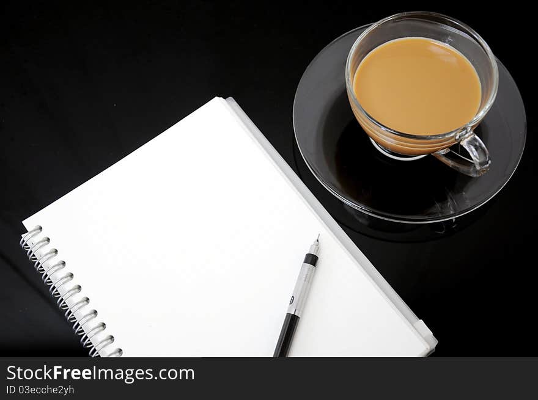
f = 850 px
How far away from the viewer does the black saucer sit? Tell me briefly. Estimated at 506 millimetres.
What would you say the width of the glass coffee cup located at (x=432, y=141) is? Tell me briefly. About 85 millimetres across.
Compared to 200 millimetres, is the glass rim wider? nope
